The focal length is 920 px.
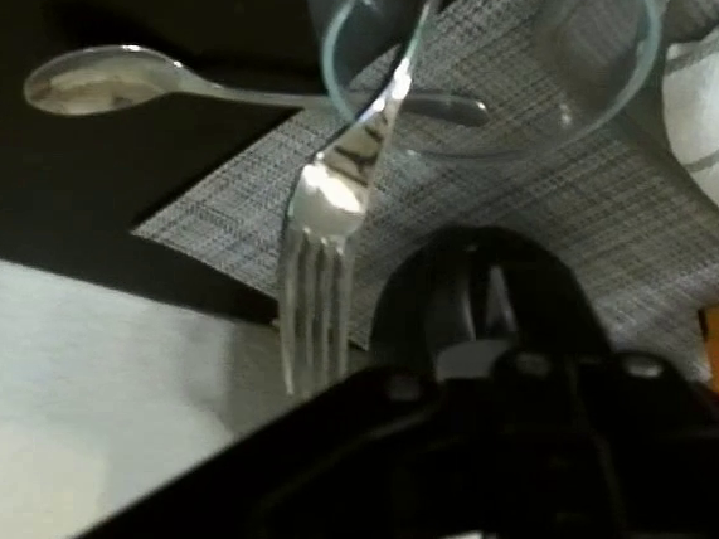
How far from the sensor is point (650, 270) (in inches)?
18.49

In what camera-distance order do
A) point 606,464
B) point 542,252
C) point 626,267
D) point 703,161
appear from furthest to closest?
point 626,267, point 542,252, point 703,161, point 606,464

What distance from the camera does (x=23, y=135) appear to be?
37.4 centimetres

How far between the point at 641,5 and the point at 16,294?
0.32m

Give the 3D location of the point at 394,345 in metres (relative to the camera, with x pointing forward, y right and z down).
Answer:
(0.408, 0.016, 0.033)

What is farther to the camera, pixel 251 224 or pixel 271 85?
pixel 251 224

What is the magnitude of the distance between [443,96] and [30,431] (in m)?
0.25

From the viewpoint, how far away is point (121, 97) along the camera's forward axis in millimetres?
339

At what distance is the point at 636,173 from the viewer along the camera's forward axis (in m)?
0.40

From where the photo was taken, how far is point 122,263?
18.00 inches

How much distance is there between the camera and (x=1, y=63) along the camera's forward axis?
0.34 m

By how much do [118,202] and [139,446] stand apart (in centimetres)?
13.1

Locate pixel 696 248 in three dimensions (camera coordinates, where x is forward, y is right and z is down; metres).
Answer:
(0.452, 0.165, -0.010)

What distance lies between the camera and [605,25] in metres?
0.32

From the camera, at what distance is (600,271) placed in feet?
1.54

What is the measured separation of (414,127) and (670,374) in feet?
0.84

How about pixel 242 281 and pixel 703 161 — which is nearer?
pixel 703 161

